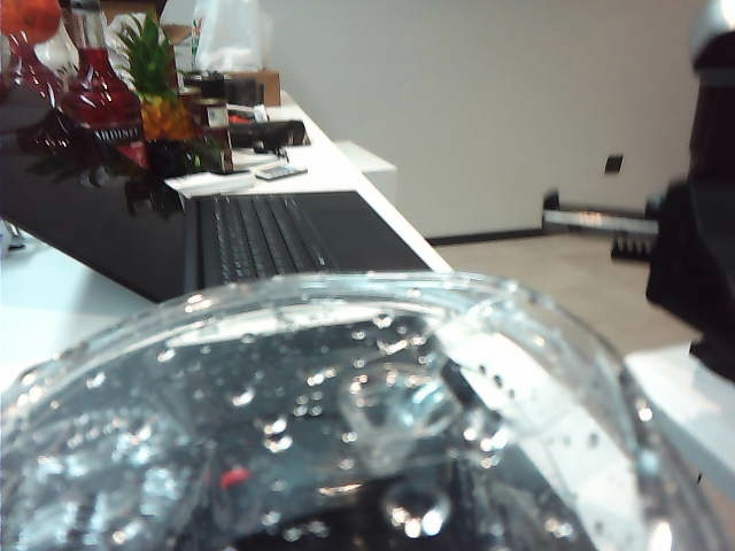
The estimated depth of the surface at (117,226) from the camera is 0.4 m.
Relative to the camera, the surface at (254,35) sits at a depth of 1.4 m.
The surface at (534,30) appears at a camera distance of 2.0 m.
